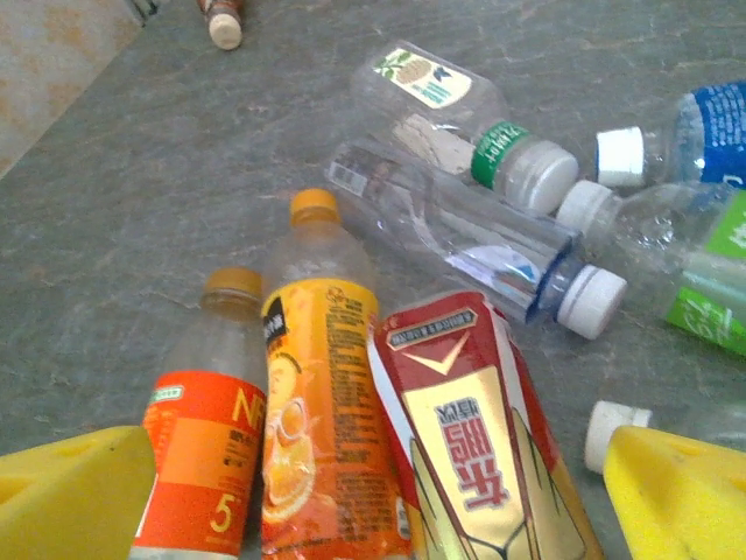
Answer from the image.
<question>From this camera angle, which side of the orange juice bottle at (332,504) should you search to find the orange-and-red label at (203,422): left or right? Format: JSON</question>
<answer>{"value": "left"}</answer>
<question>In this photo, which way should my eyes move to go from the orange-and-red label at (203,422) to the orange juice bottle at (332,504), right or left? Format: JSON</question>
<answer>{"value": "right"}</answer>
